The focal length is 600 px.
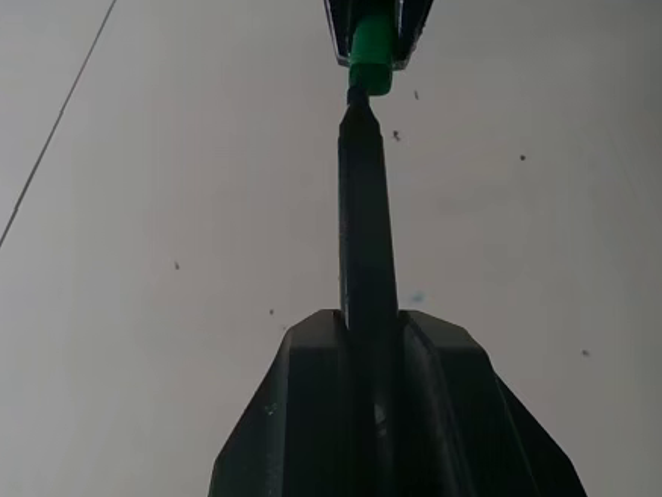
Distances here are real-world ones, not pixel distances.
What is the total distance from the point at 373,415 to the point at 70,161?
22.9 centimetres

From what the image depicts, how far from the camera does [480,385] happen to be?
0.225ft

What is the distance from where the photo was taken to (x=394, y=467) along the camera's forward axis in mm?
73

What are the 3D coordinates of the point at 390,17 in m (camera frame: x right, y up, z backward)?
(0.012, 0.048, -0.127)

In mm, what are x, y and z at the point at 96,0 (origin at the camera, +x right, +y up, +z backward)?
(-134, 141, -343)

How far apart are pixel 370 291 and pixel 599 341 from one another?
8.5cm

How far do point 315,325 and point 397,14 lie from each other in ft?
0.24

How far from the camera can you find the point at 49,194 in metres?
0.25

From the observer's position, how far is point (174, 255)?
211 mm

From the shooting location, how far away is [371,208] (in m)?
0.10

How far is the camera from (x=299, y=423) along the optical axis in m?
0.06

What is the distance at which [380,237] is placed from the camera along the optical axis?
9.9 centimetres

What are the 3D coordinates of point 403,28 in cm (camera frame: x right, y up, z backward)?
(1.5, 4.5, -12.4)

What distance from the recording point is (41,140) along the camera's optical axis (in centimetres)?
27.8

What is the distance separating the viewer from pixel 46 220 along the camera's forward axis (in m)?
0.24
